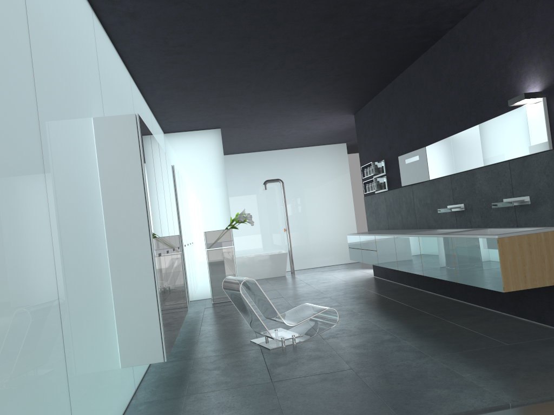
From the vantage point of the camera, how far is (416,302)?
24.2ft

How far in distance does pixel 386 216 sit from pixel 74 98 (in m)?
7.21

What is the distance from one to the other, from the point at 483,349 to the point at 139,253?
3.38m

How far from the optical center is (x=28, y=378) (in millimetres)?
2319

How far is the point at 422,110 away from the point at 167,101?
4.25m

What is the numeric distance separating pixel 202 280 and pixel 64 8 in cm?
757

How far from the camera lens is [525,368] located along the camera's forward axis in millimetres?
4002

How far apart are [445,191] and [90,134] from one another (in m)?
5.12

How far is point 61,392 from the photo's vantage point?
2.74 meters

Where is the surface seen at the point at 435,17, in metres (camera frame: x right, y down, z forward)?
(1.98, -2.51, 6.00)

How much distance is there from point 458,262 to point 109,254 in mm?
3772

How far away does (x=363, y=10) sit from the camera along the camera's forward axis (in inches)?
218

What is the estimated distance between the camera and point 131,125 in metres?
4.26

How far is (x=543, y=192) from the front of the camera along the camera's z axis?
4997mm

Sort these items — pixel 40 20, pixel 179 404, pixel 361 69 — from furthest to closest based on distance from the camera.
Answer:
pixel 361 69, pixel 179 404, pixel 40 20

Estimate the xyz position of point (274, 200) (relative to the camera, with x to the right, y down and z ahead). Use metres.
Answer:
(-0.08, -0.55, 14.78)

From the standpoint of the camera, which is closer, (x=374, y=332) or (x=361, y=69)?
(x=374, y=332)

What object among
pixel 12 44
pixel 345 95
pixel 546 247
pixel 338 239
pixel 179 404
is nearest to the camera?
pixel 12 44

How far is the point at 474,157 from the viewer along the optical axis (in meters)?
6.20

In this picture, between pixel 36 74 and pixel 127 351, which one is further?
pixel 127 351

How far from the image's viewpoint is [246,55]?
6.52 m

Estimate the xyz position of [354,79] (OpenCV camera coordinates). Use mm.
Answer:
(1342, -2393, 8292)

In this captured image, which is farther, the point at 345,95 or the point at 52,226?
the point at 345,95
